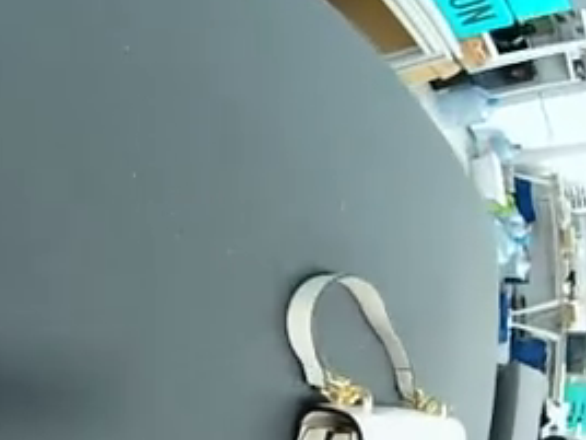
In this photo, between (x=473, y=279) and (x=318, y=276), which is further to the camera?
(x=473, y=279)

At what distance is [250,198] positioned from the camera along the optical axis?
261 millimetres

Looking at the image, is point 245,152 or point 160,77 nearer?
point 160,77

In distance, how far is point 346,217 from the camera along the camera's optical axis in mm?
348

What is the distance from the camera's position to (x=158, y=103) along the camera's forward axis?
21.9cm

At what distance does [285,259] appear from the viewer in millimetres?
279

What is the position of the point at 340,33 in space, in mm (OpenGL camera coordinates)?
(54, 173, -414)

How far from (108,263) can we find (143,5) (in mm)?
144

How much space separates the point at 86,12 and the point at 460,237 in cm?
54.1

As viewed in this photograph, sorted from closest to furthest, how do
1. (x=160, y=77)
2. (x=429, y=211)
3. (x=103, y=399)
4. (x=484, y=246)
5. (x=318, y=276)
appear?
(x=103, y=399), (x=160, y=77), (x=318, y=276), (x=429, y=211), (x=484, y=246)

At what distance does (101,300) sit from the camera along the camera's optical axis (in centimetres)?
17.5

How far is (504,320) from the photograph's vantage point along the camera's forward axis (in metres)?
4.26

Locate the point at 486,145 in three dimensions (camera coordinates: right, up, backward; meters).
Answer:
(2.142, 0.854, -4.698)

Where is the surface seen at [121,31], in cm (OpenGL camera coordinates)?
(-7.8, 9.8, -20.9)

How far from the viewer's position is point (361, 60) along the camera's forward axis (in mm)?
439

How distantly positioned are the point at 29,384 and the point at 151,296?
0.224 ft

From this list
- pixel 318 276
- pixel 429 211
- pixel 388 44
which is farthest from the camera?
pixel 388 44

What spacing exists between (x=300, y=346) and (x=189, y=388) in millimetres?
86

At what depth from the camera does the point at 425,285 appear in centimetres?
47.0

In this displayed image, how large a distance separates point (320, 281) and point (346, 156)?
116 millimetres

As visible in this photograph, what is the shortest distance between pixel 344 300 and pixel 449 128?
403.2 centimetres

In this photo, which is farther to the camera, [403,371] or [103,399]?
[403,371]

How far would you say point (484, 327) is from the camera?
2.256ft
